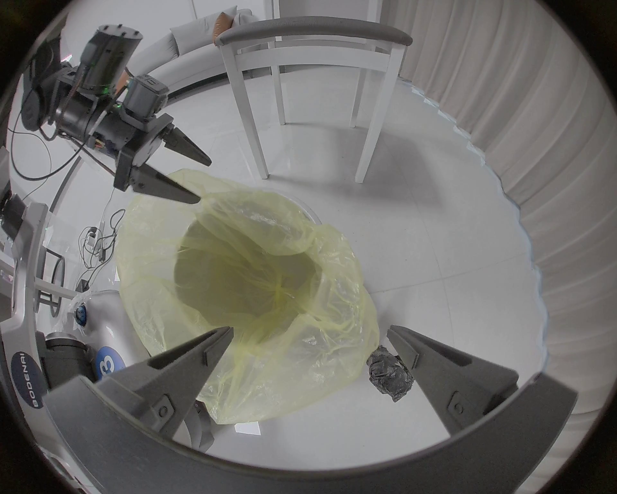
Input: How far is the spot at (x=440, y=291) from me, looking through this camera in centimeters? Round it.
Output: That's 40 centimeters.
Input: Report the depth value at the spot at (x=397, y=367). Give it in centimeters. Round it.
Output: Approximately 22 centimeters.
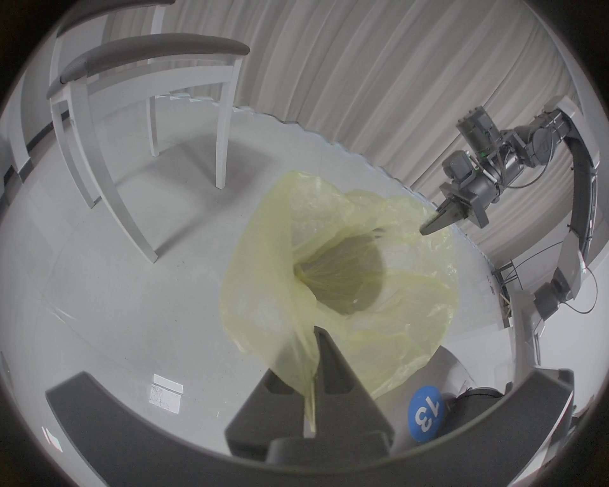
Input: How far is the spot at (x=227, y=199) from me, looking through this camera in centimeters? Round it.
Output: That's 53 centimeters.
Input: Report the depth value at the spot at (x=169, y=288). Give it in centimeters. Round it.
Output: Approximately 32 centimeters.
